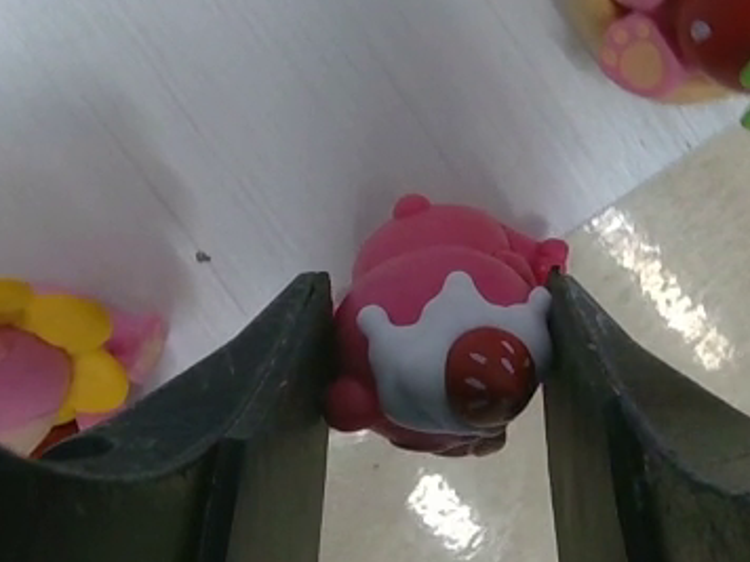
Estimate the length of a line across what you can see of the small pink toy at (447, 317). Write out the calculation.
True span ≈ 4.1 cm
Edges: (412, 448), (477, 208)
Span in pixels = √((477 − 412)² + (448 − 208)²) = 249 px
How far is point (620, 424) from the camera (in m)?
0.080
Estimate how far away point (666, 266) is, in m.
0.241
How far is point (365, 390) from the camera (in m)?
0.121
